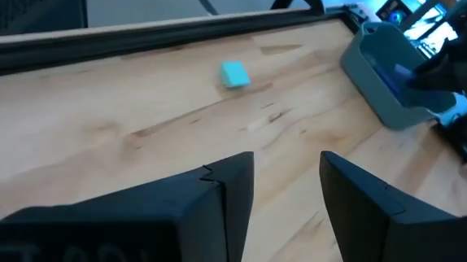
Would a 100mm advance of the TCP along its approach vector fall short of the small cube seen at column 233, row 77?
yes
How far does the small cube seen at column 233, row 77 sit to either side of the jaws?
Something like 48mm left.
